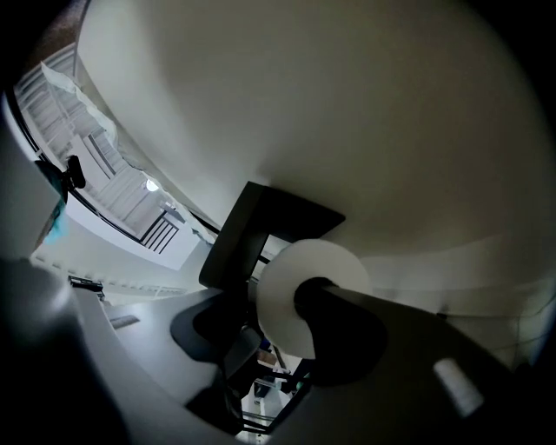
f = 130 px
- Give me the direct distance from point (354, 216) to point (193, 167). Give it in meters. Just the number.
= 0.211
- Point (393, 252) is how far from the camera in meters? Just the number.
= 0.114
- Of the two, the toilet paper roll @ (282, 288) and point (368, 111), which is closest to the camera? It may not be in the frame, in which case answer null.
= point (368, 111)
